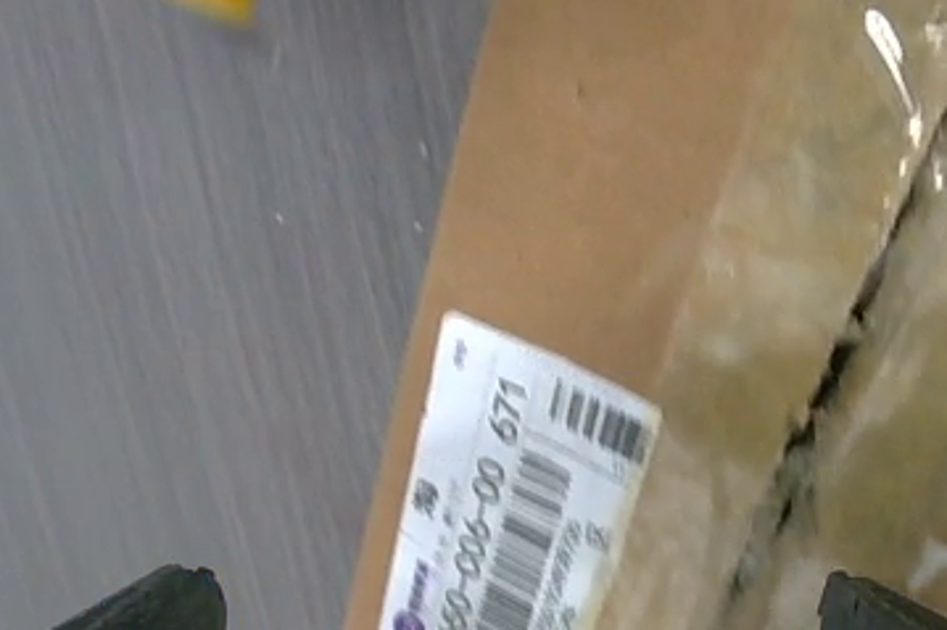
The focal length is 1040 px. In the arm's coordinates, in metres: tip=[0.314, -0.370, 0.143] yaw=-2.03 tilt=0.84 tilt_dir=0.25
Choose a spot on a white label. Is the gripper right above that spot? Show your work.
White label: pixel (531, 454)
Spot straight below the gripper: (641, 528)
Offset right in the picture ~ -0.022 m
Offset up in the picture ~ 0.009 m
Picture right, in the arm's axes = (cos(yaw), sin(yaw)) = (cos(-2.03), sin(-2.03)) = (-0.443, -0.896)
Picture up, in the arm's axes = (-sin(yaw), cos(yaw)) = (0.896, -0.443)
Move = offset right * picture right + offset up * picture up = -0.022 * (-0.443, -0.896) + 0.009 * (0.896, -0.443) = (0.018, 0.016) m
Goal = tip + move = (0.314, -0.370) + (0.018, 0.016) = (0.332, -0.354) m
Distance to move = sqrt(0.018**2 + 0.016**2) = 0.024 m
Lined up (within 0.02 m)? 0.024 >= 0.02, so no
